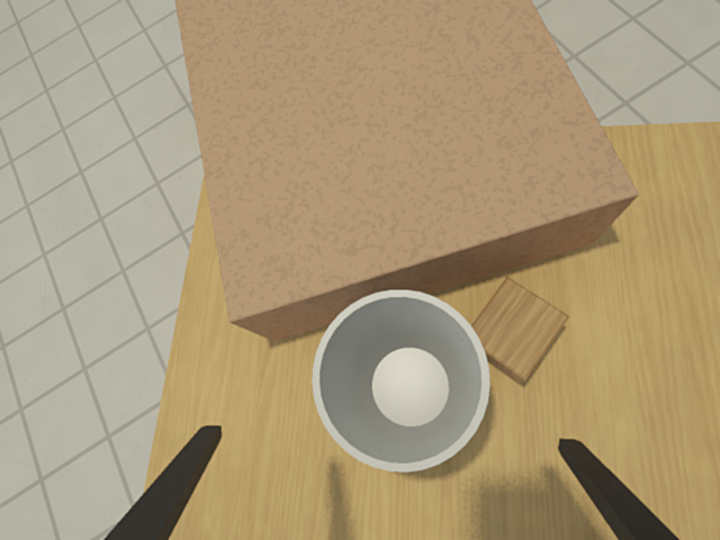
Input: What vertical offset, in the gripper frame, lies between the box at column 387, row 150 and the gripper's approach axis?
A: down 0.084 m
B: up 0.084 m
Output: B
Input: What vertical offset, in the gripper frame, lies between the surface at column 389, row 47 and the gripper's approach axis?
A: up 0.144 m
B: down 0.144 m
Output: A
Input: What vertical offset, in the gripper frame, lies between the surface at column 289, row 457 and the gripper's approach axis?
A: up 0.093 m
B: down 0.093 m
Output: B
